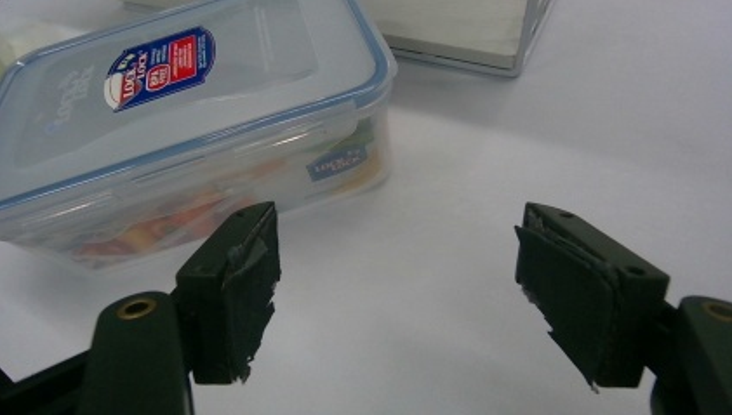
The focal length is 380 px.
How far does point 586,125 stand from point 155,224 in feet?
0.75

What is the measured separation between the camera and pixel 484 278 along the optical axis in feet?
0.55

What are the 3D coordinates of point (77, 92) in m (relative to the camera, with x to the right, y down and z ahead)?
(-0.135, -0.054, 0.174)

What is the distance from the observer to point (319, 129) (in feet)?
0.51

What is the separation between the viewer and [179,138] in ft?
0.48

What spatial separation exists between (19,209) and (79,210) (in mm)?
19

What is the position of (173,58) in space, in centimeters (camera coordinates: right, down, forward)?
(-9.1, -7.1, 17.7)

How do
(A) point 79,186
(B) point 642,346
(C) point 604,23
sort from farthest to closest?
(C) point 604,23
(A) point 79,186
(B) point 642,346

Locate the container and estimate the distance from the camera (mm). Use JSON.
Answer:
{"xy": [185, 129], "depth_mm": 149}

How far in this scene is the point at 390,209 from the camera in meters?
0.20

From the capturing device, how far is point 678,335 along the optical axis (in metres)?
0.06

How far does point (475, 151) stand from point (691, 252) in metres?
0.10

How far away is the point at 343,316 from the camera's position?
0.556ft

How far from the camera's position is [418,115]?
0.23 m

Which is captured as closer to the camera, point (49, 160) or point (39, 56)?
point (49, 160)

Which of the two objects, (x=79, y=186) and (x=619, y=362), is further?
(x=79, y=186)

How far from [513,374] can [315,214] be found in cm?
11.9

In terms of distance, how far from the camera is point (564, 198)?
183mm
